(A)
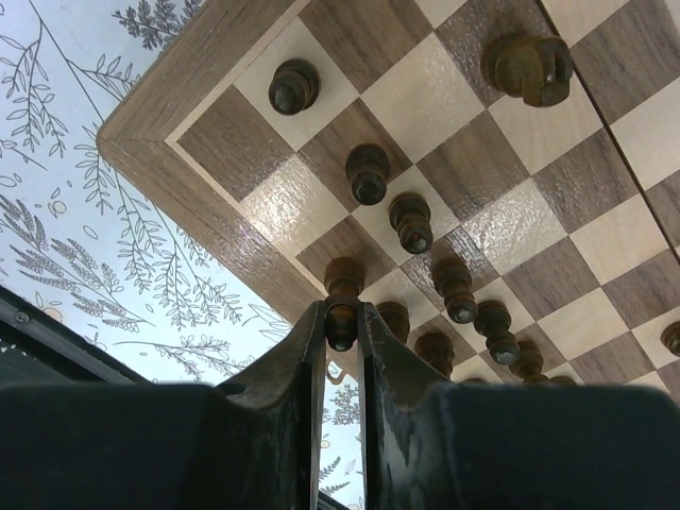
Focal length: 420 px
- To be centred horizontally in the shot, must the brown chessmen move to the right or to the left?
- left
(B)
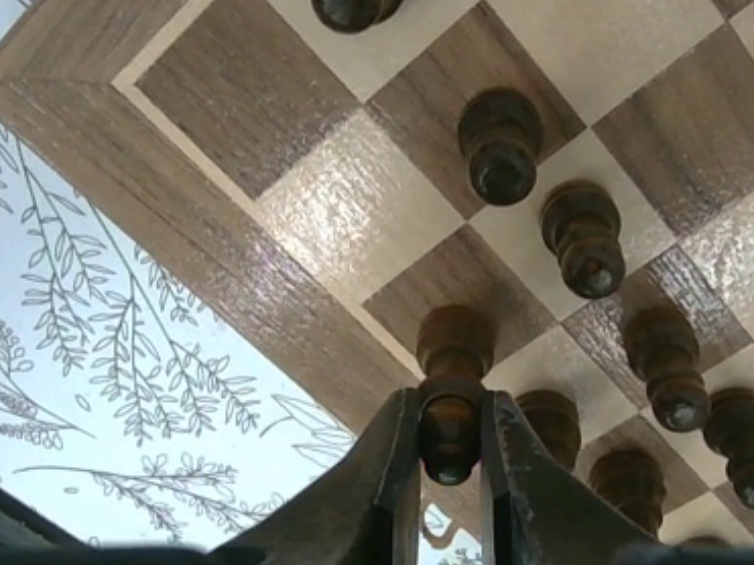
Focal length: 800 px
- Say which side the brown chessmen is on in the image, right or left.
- right
